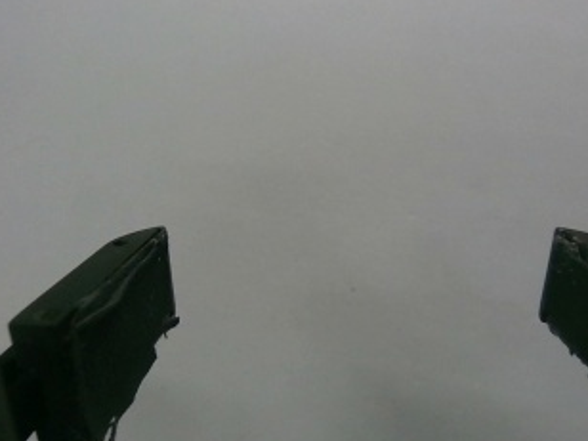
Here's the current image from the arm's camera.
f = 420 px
camera range to the spot at pixel (346,291) - 162 mm
the spot at pixel (170,199) observed depth - 190 mm
nearest to cam (the spot at pixel (60,216)|the spot at pixel (327,314)) - the spot at pixel (327,314)
the spot at pixel (524,300) z distance from camera - 157 mm
